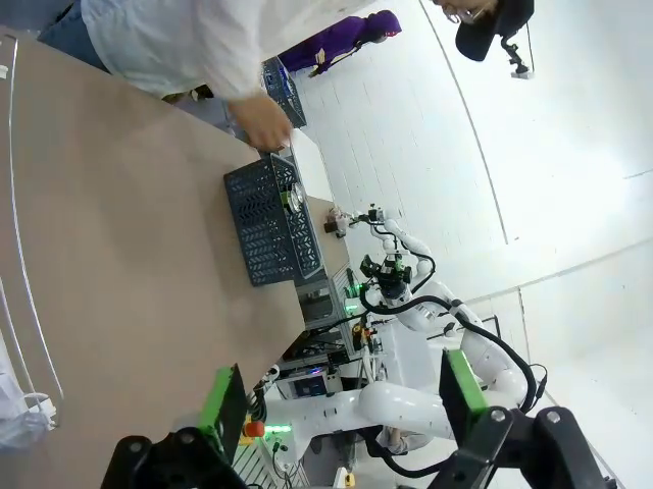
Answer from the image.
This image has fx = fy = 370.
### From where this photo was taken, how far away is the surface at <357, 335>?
302 centimeters

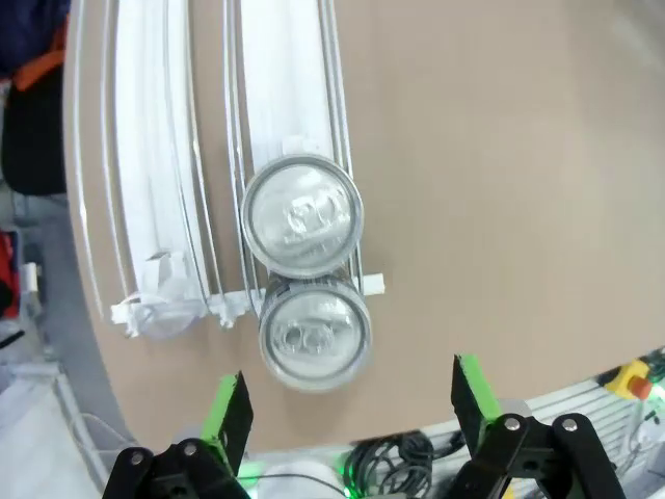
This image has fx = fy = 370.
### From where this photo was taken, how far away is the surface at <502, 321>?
36 centimeters

